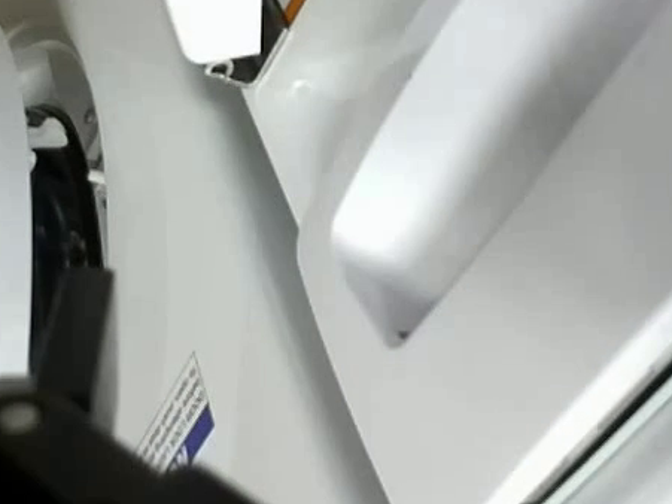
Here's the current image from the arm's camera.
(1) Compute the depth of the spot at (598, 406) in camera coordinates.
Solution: around 18.7 cm
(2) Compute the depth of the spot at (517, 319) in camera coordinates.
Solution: around 19.7 cm
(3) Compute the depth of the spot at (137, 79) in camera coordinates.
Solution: around 42.1 cm
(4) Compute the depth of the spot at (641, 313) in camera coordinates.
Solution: around 17.6 cm
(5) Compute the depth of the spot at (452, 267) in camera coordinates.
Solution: around 22.3 cm
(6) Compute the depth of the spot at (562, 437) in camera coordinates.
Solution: around 19.0 cm
